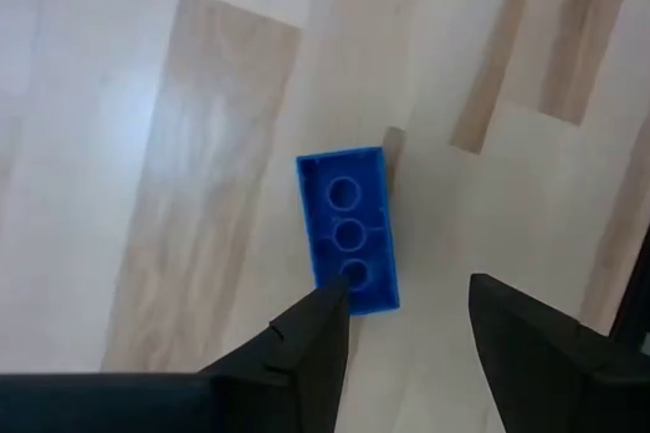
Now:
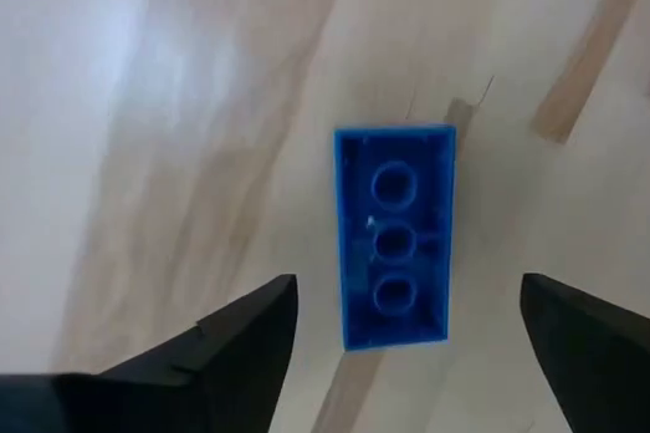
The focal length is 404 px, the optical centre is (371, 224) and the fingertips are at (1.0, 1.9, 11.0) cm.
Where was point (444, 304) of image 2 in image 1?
[393, 280]
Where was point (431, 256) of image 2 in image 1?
[380, 245]
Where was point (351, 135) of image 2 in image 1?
[306, 158]
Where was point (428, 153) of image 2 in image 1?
[366, 167]
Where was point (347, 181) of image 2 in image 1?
[308, 192]
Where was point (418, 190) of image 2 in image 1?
[362, 195]
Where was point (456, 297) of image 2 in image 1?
[406, 278]
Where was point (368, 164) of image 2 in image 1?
[322, 179]
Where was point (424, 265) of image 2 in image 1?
[375, 252]
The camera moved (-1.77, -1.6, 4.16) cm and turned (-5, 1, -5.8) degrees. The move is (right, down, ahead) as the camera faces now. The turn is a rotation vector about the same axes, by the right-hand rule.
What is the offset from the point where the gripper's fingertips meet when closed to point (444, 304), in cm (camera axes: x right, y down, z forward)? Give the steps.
In image 1: (393, 280)
Lens distortion: small
Corrected for the turn = (393, 280) rotated by (5, -1, 5.8) degrees = (382, 246)
Disparity in x = 382 − 444 = -62 px
Pixels from centre = 382 − 371 = 11 px
Depth = (focal length × move right − pixels from centre × move ahead) ÷ disparity = (404 × (-1.77) − 11 × 4.16) ÷ (-62) = (-715.08 − 45.76) ÷ (-62) = -760.84 ÷ (-62) = 12.3 cm
Right of the camera = (x − centre x) × depth ÷ focal length = (444 − 371) × 12.3 ÷ 404 = 2.2 cm
Down from the camera = (y − centre y) × depth ÷ focal length = (304 − 224) × 12.3 ÷ 404 = 2.4 cm
Offset = (right, down, depth) − fingertips = (2.2, 2.4, 12.3) − (1.0, 1.9, 11.0) = (1.2, 0.5, 1.3) cm
Between the fingers? maybe
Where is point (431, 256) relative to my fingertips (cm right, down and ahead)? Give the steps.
In image 1: (380, 245)
Lens distortion: small
Corrected for the turn = (380, 245) rotated by (5, -1, 5.8) degrees = (373, 210)
Disparity in x = 373 − 431 = -58 px
Pixels from centre = 373 − 371 = 2 px
Depth = (focal length × move right − pixels from centre × move ahead) ÷ disparity = (404 × (-1.77) − 2 × 4.16) ÷ (-58) = (-715.08 − 8.32) ÷ (-58) = -723.4 ÷ (-58) = 12.5 cm
Right of the camera = (x − centre x) × depth ÷ focal length = (431 − 371) × 12.5 ÷ 404 = 1.9 cm
Down from the camera = (y − centre y) × depth ÷ focal length = (256 − 224) × 12.5 ÷ 404 = 1.0 cm
Offset = (right, down, depth) − fingertips = (1.9, 1.0, 12.5) − (1.0, 1.9, 11.0) = (0.9, -0.9, 1.5) cm
Between the fingers? no
